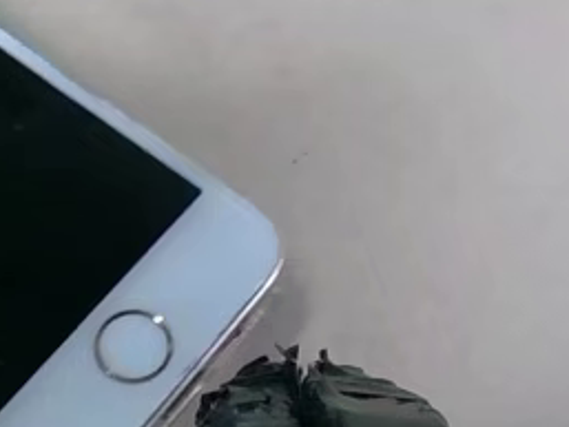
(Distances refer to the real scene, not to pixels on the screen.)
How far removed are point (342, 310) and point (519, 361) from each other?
2.9cm

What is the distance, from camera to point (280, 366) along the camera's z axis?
0.10 meters

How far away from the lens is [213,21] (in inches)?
6.28

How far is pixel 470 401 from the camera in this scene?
0.14 m

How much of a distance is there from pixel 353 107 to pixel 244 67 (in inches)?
0.79

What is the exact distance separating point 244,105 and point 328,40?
0.02 meters

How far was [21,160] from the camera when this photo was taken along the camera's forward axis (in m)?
0.13

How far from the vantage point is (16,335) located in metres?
0.12

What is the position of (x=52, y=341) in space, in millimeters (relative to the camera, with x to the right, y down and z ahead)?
(-32, 18, 118)

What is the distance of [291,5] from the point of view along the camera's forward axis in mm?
165

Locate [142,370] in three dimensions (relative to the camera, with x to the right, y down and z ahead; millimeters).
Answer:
(-20, 22, 119)

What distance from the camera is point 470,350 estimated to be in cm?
13.9

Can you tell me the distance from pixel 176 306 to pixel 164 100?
4.1 cm

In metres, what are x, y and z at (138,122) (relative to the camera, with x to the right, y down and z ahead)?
(-0.024, -0.015, 0.146)

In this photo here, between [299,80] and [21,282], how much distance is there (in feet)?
0.21

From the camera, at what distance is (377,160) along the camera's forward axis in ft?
0.50

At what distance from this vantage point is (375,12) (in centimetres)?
16.9
